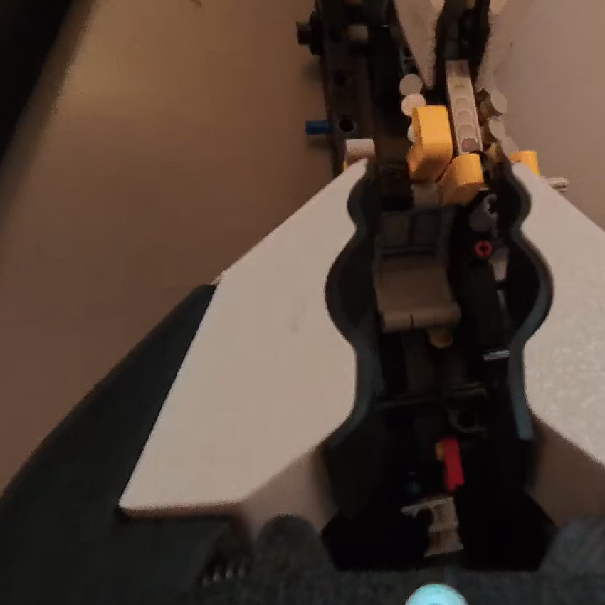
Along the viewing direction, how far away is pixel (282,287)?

Around 9.7 cm.

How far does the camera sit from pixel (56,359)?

Close to 20.3 cm.

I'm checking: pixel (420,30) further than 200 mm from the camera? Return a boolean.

False

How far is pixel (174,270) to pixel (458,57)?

About 11.5 cm apart.

